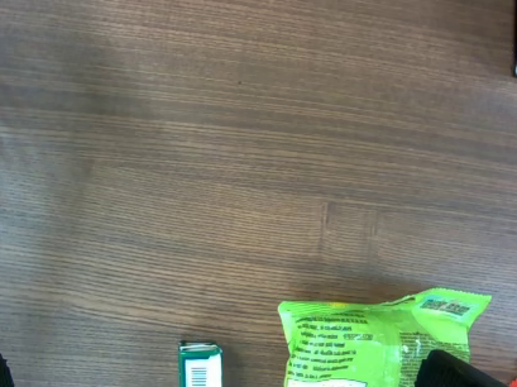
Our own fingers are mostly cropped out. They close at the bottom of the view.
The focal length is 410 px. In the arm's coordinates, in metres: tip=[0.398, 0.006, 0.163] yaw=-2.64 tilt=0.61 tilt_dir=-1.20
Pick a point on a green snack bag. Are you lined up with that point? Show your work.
Green snack bag: pixel (360, 345)
Going straight down, the gripper lands at: (189, 318)
Offset right in the picture ≈ 0.099 m
Offset up in the picture ≈ -0.013 m
Picture right, in the arm's axes = (cos(yaw), sin(yaw)) = (cos(-2.64), sin(-2.64)) = (-0.877, -0.481)
Picture up, in the arm's axes = (-sin(yaw), cos(yaw)) = (0.481, -0.877)
Move = offset right × picture right + offset up × picture up = 0.099 × (-0.877, -0.481) + (-0.013) × (0.481, -0.877) = (-0.093, -0.036) m
Goal = tip + move = (0.398, 0.006) + (-0.093, -0.036) = (0.305, -0.030) m
Length of the move = √((-0.093)² + (-0.036)²) = 0.100 m
Lined up (within 0.02 m)? 0.100 ≥ 0.02, so no
